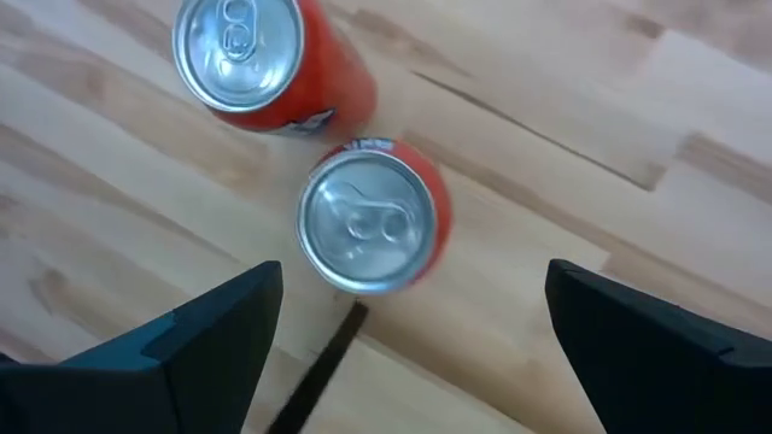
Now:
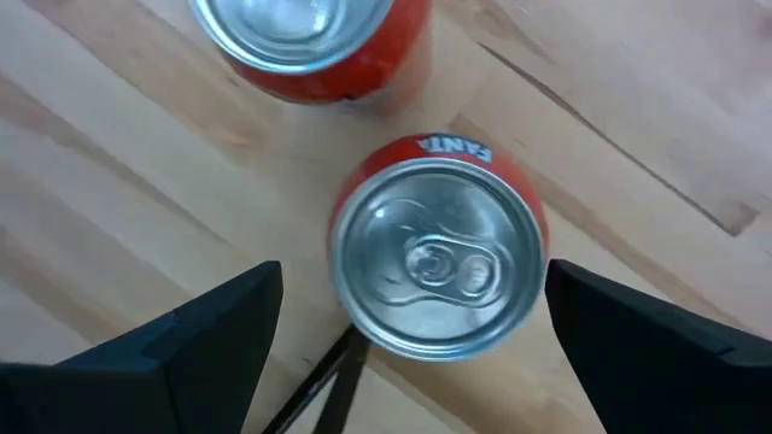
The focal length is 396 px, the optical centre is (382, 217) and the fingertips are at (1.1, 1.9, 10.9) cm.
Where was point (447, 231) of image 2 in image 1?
[370, 199]
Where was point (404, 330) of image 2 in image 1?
[356, 276]
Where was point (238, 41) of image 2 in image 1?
[214, 96]
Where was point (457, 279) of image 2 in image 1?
[383, 231]
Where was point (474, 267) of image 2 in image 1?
[393, 220]
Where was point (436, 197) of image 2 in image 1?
[360, 178]
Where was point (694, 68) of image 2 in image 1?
[580, 61]
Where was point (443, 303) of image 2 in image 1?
[377, 250]
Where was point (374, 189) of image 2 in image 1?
[318, 180]
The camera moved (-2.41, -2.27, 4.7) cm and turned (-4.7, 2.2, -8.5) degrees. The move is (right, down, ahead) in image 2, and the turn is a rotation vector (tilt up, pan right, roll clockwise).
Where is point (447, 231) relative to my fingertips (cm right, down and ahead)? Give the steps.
Match in image 1: (370, 199)
Lens distortion: small
Without the rotation = (370, 199) rotated by (4.7, -2.2, 8.5) degrees = (360, 164)
Disparity in x = 360 - 447 = -87 px
Pixels from centre = 360 - 382 = -22 px
Depth = (focal length * move right - pixels from centre * move ahead) / disparity = (396 * (-2.41) - (-22) * 4.7) / (-87) = (-954.36 - (-103.4)) / (-87) = -850.96 / (-87) = 9.8 cm
Right of the camera = (x - centre x) * depth / focal length = (447 - 382) * 9.8 / 396 = 1.6 cm
Down from the camera = (y - centre y) * depth / focal length = (231 - 217) * 9.8 / 396 = 0.3 cm
From the fingertips = (right, down, depth) - fingertips = (1.6, 0.3, 9.8) - (1.1, 1.9, 10.9) = (0.5, -1.6, -1.1) cm
Between the fingers? no
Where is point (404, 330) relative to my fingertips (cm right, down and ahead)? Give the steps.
Match in image 1: (356, 276)
Lens distortion: small
Without the rotation = (356, 276) rotated by (4.7, -2.2, 8.5) degrees = (335, 238)
Disparity in y = 238 - 330 = -92 px
Pixels from centre = 238 - 217 = 21 px
Depth = (focal length * move down - pixels from centre * move ahead) / disparity = (396 * (-2.27) - 21 * 4.7) / (-92) = (-898.92 - 98.7) / (-92) = -997.62 / (-92) = 10.8 cm
Right of the camera = (x - centre x) * depth / focal length = (404 - 382) * 10.8 / 396 = 0.6 cm
Down from the camera = (y - centre y) * depth / focal length = (330 - 217) * 10.8 / 396 = 3.1 cm
From the fingertips = (right, down, depth) - fingertips = (0.6, 3.1, 10.8) - (1.1, 1.9, 10.9) = (-0.5, 1.2, -0.1) cm
Between the fingers? maybe
